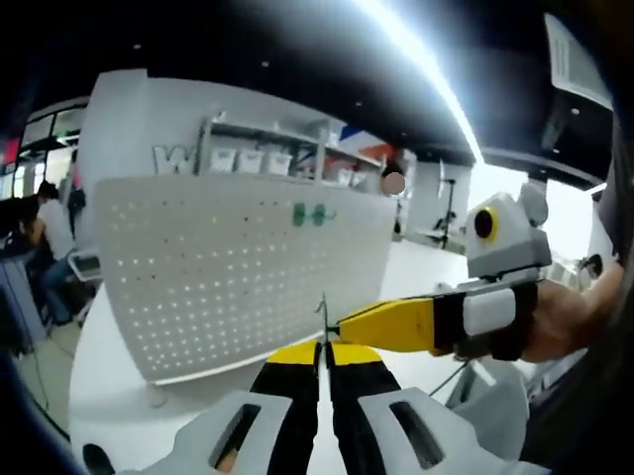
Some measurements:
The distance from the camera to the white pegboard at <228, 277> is 0.32 m.
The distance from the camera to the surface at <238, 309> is 0.35 m.
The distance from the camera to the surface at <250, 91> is 2.30 m.
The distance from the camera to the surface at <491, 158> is 3.46 m.
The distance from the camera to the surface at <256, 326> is 0.38 m.
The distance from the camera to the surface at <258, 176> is 2.23 m.
